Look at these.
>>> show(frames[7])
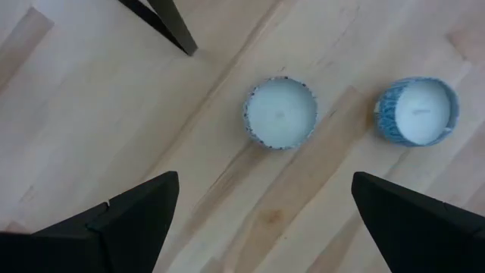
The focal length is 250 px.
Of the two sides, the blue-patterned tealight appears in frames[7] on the right.
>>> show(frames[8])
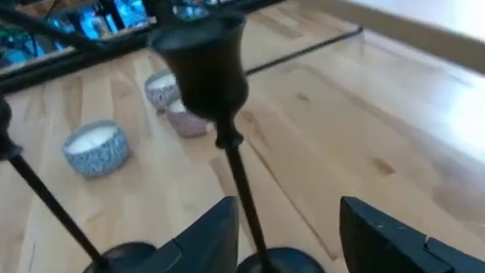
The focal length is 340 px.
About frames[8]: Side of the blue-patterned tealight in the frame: left.
